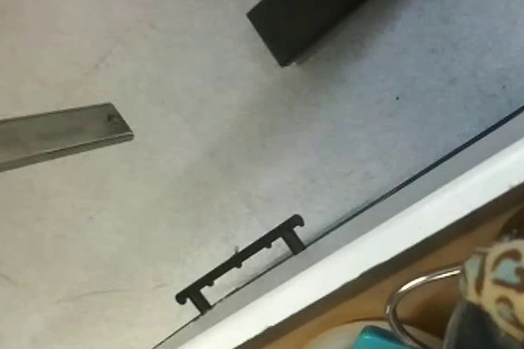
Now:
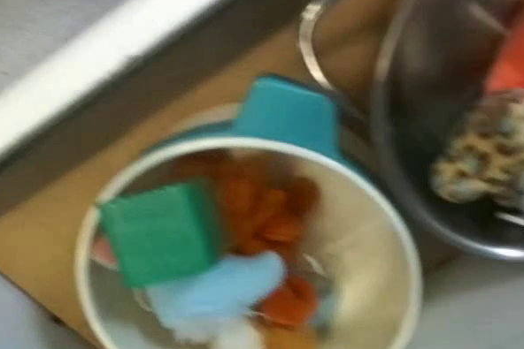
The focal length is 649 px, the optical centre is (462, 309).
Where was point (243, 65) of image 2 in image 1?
[374, 295]
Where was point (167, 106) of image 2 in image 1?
[319, 318]
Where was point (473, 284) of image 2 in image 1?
out of view
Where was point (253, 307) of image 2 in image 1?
out of view
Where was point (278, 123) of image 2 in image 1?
out of view
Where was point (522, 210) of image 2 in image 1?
out of view
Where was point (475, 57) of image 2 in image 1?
out of view
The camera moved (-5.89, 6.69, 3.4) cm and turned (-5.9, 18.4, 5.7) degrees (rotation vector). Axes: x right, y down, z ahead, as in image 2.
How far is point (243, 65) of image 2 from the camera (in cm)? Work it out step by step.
Same point in image 1: (374, 295)
Lens distortion: small
With the camera's turn undone = (374, 295) rotated by (5.9, -18.4, -5.7) degrees = (138, 243)
Disparity in y = 243 - 65 = 178 px
Pixels from centre = 243 - 309 = -66 px
Depth = (focal length * move down - pixels from centre * move ahead) / disparity = (649 * 6.69 - (-66) * 3.4) / 178 = (4341.81 - (-224.4)) / 178 = 4566.21 / 178 = 25.7 cm
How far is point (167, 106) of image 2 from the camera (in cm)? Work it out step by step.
Same point in image 1: (319, 318)
Lens distortion: small
With the camera's turn undone = (319, 318) rotated by (5.9, -18.4, -5.7) degrees = (72, 275)
Disparity in y = 275 - 106 = 169 px
Pixels from centre = 275 - 309 = -34 px
Depth = (focal length * move down - pixels from centre * move ahead) / disparity = (649 * 6.69 - (-34) * 3.4) / 169 = (4341.81 - (-115.6)) / 169 = 4457.41 / 169 = 26.4 cm
